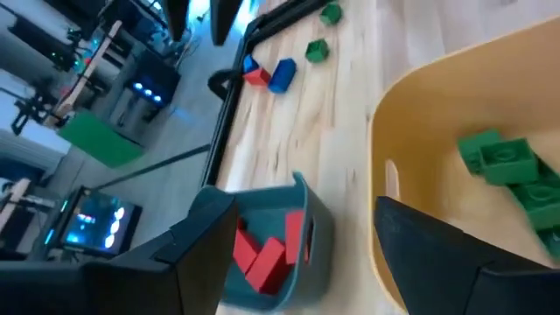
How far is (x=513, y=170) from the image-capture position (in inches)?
8.23

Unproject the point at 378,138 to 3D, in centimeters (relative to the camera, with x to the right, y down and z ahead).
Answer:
(7.6, -1.7, 22.6)

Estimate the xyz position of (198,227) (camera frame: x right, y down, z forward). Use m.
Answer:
(-0.023, 0.018, 0.077)

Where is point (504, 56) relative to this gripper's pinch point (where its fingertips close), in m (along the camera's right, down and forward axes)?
(0.150, -0.094, 0.092)

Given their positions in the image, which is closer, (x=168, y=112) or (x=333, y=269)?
(x=333, y=269)

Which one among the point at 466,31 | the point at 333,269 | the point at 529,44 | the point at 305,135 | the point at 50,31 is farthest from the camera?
the point at 50,31

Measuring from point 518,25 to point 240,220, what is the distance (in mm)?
421

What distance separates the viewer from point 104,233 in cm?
234.4

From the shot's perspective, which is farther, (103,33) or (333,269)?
(103,33)

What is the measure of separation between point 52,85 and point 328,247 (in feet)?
14.58

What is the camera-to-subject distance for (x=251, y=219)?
427 millimetres

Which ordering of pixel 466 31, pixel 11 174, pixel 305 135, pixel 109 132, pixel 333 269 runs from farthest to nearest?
pixel 11 174, pixel 109 132, pixel 305 135, pixel 466 31, pixel 333 269

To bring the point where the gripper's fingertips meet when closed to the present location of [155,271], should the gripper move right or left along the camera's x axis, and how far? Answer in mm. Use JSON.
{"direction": "left", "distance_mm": 33}

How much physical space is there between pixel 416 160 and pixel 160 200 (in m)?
2.49

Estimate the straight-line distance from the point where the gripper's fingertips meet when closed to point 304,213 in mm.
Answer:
173

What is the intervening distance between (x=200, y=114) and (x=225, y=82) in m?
2.17

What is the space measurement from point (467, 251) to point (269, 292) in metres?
0.31

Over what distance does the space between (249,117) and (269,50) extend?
0.19 m

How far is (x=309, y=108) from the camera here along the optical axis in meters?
0.47

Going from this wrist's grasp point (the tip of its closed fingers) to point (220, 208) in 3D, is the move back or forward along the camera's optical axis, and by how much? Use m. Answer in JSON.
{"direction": "back", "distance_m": 0.018}

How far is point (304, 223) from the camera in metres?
0.27

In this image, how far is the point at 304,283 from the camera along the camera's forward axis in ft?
0.87

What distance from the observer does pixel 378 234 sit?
10.2cm

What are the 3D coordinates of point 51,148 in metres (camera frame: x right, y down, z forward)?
(-3.482, -0.176, 4.214)

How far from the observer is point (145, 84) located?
3307mm

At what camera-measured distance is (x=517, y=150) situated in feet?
0.72

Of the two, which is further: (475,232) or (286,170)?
(286,170)
